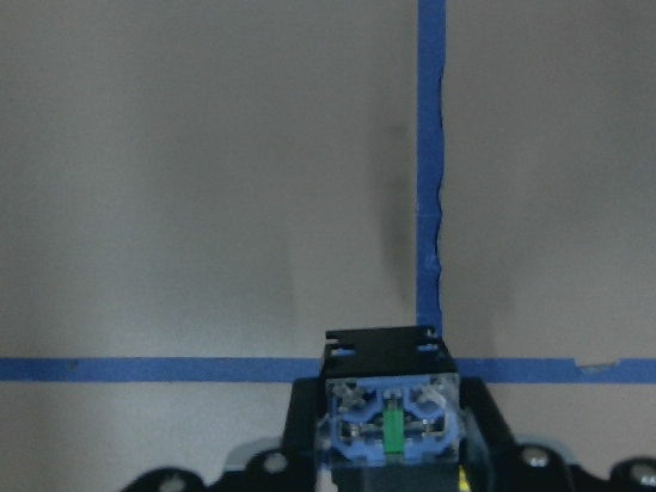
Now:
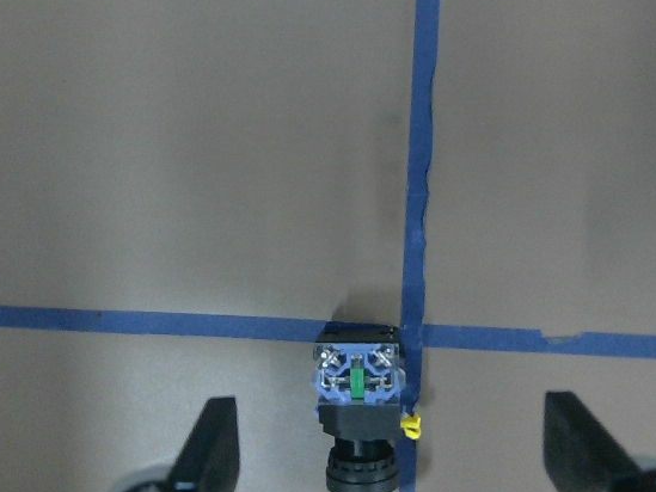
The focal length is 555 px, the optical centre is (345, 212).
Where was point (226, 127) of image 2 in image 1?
[206, 146]
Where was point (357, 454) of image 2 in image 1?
out of view
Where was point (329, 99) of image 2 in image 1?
[323, 109]
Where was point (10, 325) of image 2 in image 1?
out of view
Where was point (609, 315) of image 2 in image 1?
[649, 340]
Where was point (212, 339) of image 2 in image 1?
[204, 385]
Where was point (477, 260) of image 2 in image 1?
[500, 285]
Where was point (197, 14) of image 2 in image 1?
[164, 15]
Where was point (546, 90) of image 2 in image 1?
[574, 88]
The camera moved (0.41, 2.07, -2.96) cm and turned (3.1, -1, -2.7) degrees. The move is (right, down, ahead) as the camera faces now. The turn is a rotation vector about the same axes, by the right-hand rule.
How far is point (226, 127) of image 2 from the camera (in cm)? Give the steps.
In image 1: (206, 146)
Lens distortion: small
Corrected for the turn = (206, 146) rotated by (-3.1, 1, 2.7) degrees = (219, 170)
Parallax in y = 170 - 127 = 43 px
Pixels from centre = 170 - 212 = -42 px
Depth = (focal length · move down - pixels from centre · move ahead) / parallax = (555 · 2.07 - (-42) · (-2.96)) / 43 = (1148.85 - 124.32) / 43 = 1024.53 / 43 = 23.8 cm
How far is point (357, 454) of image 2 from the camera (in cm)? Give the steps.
In image 1: out of view, so can't triangulate
Estimated depth ≈ 21.2 cm
